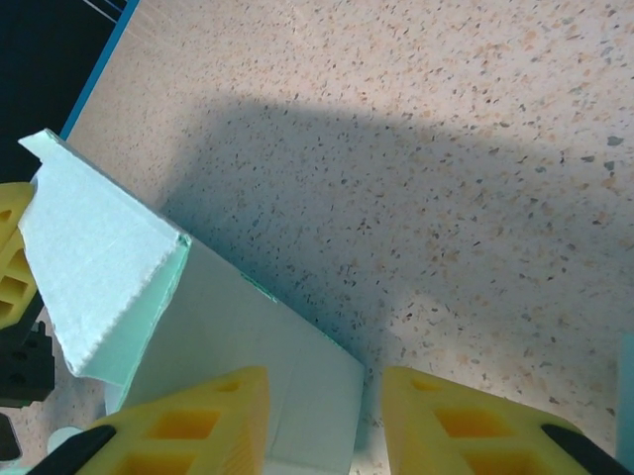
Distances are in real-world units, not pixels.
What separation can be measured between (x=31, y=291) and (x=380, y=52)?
209 mm

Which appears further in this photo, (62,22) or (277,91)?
(62,22)

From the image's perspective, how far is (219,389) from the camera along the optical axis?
78mm

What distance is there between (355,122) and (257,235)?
0.274ft

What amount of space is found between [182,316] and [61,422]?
30.1 cm

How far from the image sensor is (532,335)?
4.95 inches

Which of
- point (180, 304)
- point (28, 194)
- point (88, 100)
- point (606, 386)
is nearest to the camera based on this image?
point (180, 304)

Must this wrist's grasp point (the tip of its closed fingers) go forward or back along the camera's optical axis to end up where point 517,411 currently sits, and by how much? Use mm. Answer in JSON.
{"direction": "back", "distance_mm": 26}

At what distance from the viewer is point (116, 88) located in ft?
1.547

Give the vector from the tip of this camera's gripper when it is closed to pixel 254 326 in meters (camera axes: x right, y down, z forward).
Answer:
(-0.019, -0.011, 0.013)

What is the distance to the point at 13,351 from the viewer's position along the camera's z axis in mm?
190

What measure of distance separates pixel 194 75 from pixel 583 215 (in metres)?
0.325

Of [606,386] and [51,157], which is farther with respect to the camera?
[51,157]

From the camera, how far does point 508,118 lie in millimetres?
153

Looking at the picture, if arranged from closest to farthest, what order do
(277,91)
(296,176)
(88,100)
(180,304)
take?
(180,304) → (296,176) → (277,91) → (88,100)

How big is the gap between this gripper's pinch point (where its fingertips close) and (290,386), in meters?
0.031

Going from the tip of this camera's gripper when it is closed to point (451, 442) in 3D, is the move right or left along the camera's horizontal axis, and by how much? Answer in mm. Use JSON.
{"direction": "right", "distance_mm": 19}

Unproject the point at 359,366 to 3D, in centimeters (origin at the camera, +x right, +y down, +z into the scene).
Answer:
(1.6, 5.0, 15.6)

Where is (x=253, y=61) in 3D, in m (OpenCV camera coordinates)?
(-0.049, -0.134, 0.288)

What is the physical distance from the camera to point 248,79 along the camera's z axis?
28.4 cm

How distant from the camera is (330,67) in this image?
0.230 meters

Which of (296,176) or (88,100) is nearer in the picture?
(296,176)

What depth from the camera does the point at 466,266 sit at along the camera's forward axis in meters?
0.146

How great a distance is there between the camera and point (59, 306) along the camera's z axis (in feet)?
0.340

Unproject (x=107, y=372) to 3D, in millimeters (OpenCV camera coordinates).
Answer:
(-48, 30, 87)

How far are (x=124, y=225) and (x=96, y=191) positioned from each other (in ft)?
0.111

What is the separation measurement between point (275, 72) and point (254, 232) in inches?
4.59
